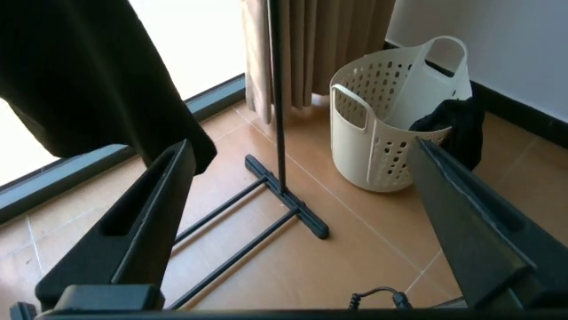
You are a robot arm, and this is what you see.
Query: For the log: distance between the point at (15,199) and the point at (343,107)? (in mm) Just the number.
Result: 1233
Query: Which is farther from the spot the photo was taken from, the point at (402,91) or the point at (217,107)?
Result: point at (217,107)
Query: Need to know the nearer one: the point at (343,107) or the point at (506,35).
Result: point at (343,107)
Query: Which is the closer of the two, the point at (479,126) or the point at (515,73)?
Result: point at (479,126)
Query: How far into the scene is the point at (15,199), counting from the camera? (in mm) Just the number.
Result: 1058
